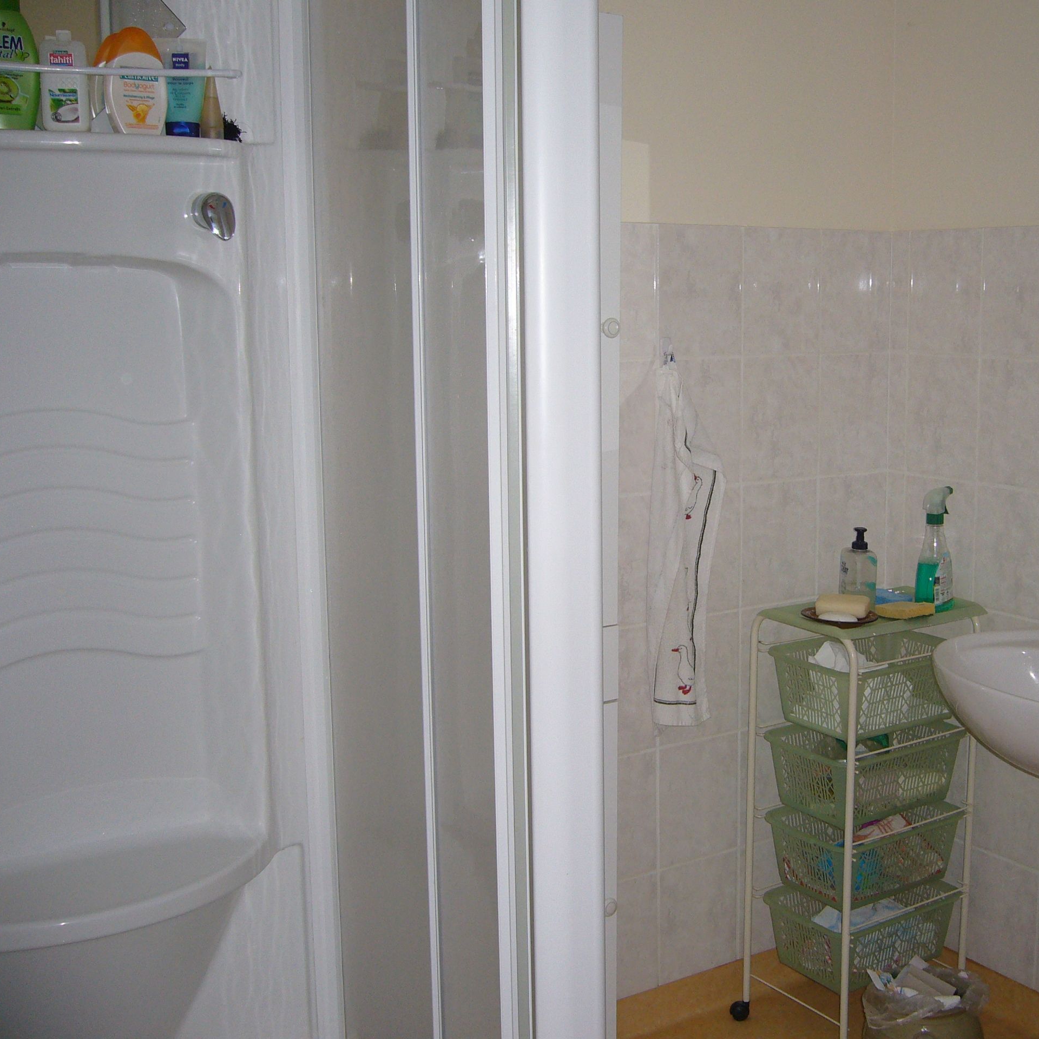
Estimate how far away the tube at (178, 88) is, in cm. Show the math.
Opposite edges: (179, 38), (188, 136)
Real size ≈ 13.6 cm
Size in the image = √((188 − 179)² + (136 − 38)²) = 98 px
Focal length ≈ 1400 px
Depth = focal length × real size ÷ size in the image = 1400 × 13.6 ÷ 98 = 194.3 cm
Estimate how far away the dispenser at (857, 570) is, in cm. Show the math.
Opposite edges: (860, 527), (856, 594)
Real size ≈ 12.8 cm
Size in the image = √((860 − 856)² + (594 − 527)²) = 67 px
Depth = focal length × real size ÷ size in the image = 1400 × 12.8 ÷ 67 = 267.5 cm
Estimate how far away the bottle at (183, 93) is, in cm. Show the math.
Opposite edges: (181, 38), (191, 136)
Real size ≈ 13.7 cm
Size in the image = √((191 − 181)² + (136 − 38)²) = 99 px
Depth = focal length × real size ÷ size in the image = 1400 × 13.7 ÷ 99 = 193.7 cm
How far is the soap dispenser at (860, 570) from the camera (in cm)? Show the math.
Opposite edges: (861, 526), (855, 594)
Real size ≈ 12.8 cm
Size in the image = √((861 − 855)² + (594 − 526)²) = 68 px
Depth = focal length × real size ÷ size in the image = 1400 × 12.8 ÷ 68 = 263.5 cm
